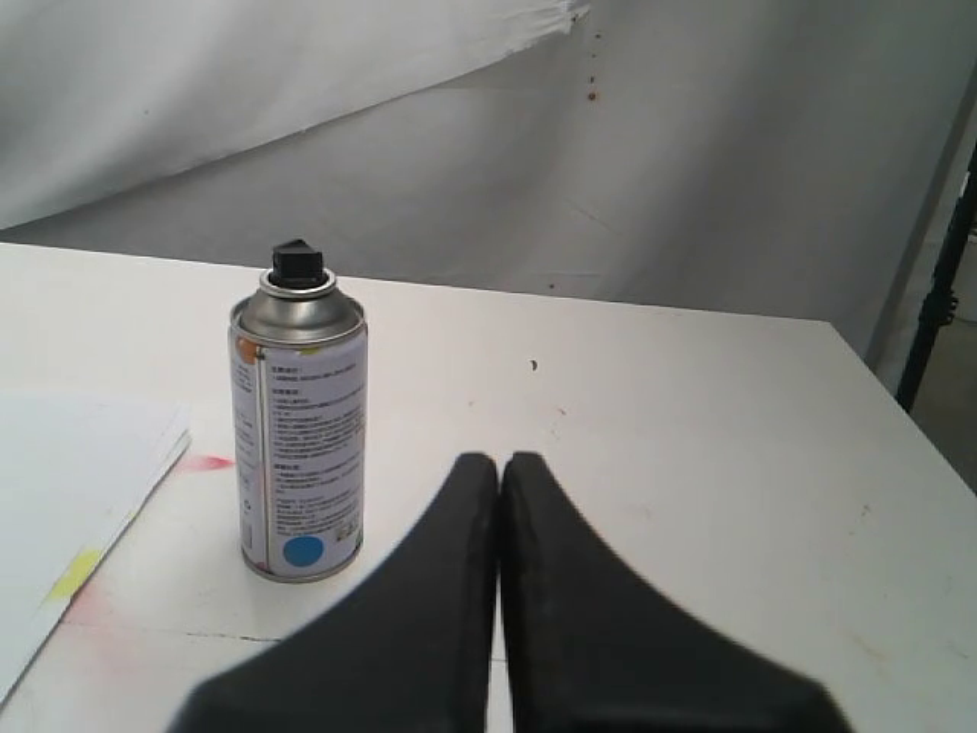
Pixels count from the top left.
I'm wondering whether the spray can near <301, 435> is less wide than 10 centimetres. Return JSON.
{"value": true}
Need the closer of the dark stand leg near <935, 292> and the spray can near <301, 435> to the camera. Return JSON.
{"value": "spray can"}
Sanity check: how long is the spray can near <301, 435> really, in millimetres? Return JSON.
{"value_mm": 166}
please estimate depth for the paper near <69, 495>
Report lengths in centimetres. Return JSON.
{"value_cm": 40.3}
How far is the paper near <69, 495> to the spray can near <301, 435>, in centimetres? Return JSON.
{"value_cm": 16.2}
